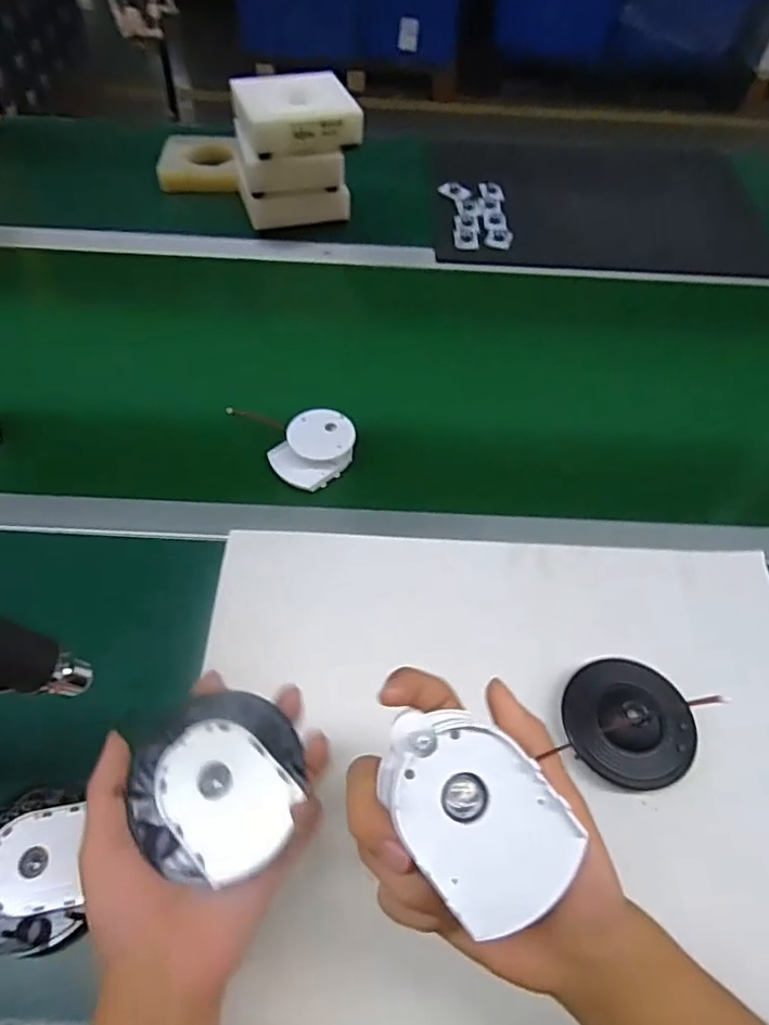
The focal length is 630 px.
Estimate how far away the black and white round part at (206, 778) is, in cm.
33.9
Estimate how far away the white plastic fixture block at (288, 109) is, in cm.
81.0
